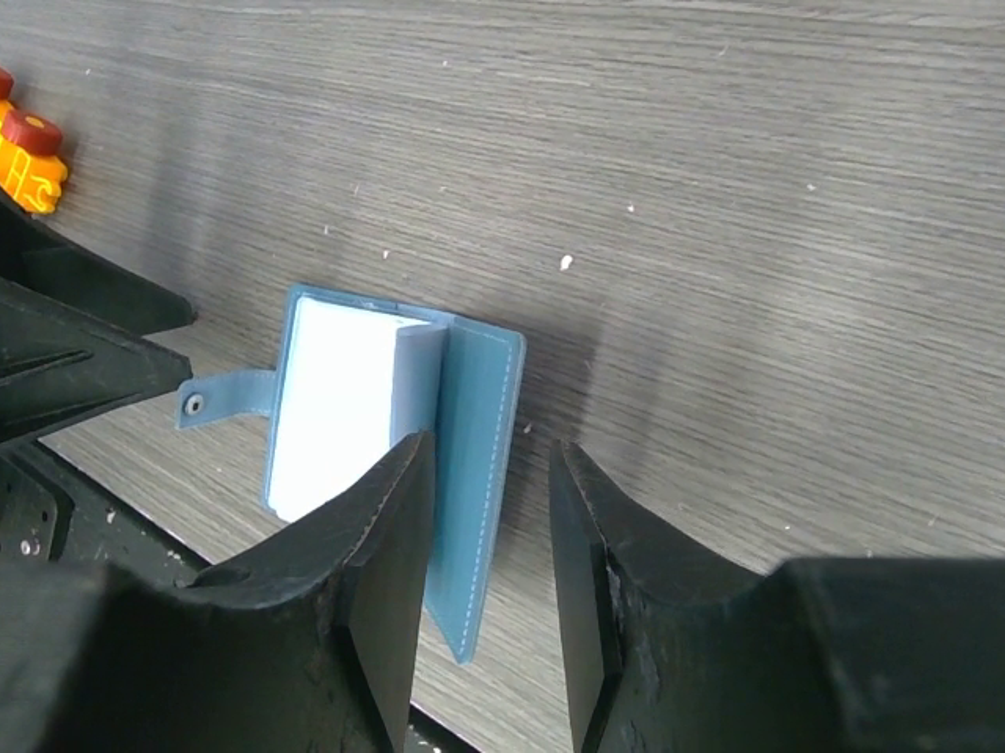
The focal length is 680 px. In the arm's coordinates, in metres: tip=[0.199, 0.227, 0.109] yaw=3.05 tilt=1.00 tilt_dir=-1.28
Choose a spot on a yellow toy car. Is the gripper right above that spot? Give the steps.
Yellow toy car: at (16, 140)
Spot straight below the gripper: (629, 433)
Error right in the picture ≈ -0.327 m
Error up in the picture ≈ 0.147 m
Picture right, in the arm's axes = (cos(yaw), sin(yaw)) = (cos(3.05), sin(3.05)) = (-0.996, 0.091)
Picture up, in the arm's axes = (-sin(yaw), cos(yaw)) = (-0.091, -0.996)
Move = error right * picture right + error up * picture up = -0.327 * (-0.996, 0.091) + 0.147 * (-0.091, -0.996) = (0.312, -0.176) m
Target = tip + move = (0.199, 0.227) + (0.312, -0.176) = (0.511, 0.051) m
Length of the move = sqrt(0.312^2 + (-0.176)^2) = 0.358 m
Lined up (within 0.02 m)? 0.358 >= 0.02, so no
